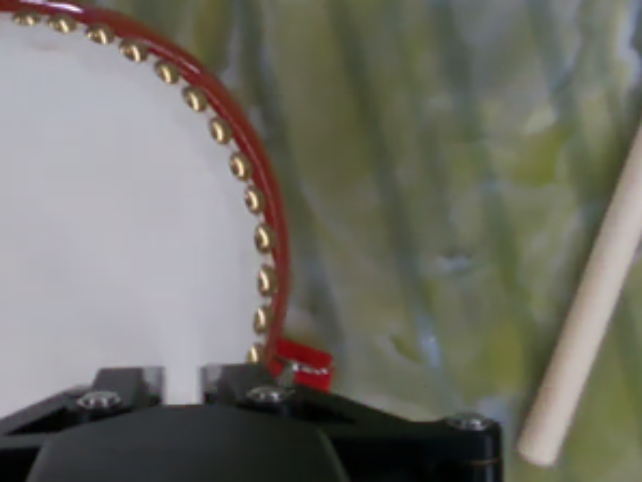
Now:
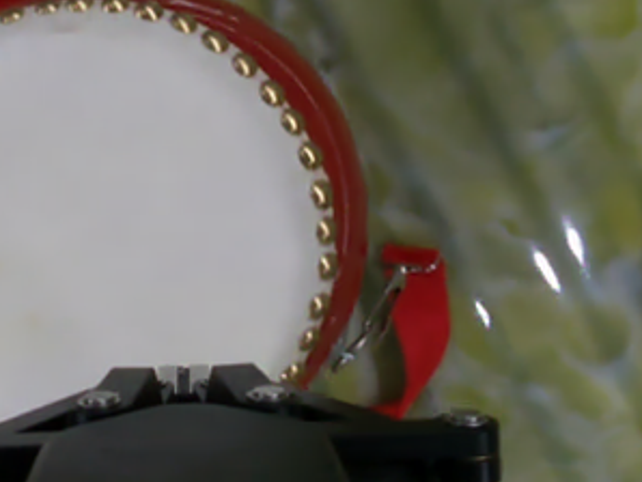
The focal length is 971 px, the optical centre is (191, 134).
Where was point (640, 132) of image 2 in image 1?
[535, 280]
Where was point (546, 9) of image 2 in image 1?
[476, 144]
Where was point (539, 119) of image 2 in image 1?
[447, 246]
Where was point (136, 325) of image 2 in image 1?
[40, 377]
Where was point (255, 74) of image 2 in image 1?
[230, 139]
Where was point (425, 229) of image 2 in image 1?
[317, 330]
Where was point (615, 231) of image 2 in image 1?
[494, 369]
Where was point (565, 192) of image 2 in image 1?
[457, 322]
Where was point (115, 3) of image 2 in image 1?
[102, 31]
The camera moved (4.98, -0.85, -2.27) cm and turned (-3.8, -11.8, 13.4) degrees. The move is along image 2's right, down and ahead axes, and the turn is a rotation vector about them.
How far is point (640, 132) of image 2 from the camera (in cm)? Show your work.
In image 1: (535, 280)
Lens distortion: small
Corrected for the turn = (535, 280) rotated by (3.8, 11.8, -13.4) degrees = (798, 110)
Disparity in x = 798 − 640 = 158 px
Pixels from centre = 798 − 191 = 607 px
Depth = (focal length × move right − pixels from centre × move ahead) / disparity = (971 × 4.98 − 607 × (-2.27)) / 158 = (4835.58 − (-1377.89)) / 158 = 6213.47 / 158 = 39.3 cm
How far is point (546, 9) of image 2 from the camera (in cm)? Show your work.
In image 1: (476, 144)
Lens distortion: small
Corrected for the turn = (476, 144) rotated by (3.8, 11.8, -13.4) degrees = (696, -19)
Disparity in x = 696 − 546 = 150 px
Pixels from centre = 696 − 191 = 505 px
Depth = (focal length × move right − pixels from centre × move ahead) / disparity = (971 × 4.98 − 505 × (-2.27)) / 150 = (4835.58 − (-1146.35)) / 150 = 5981.93 / 150 = 39.9 cm
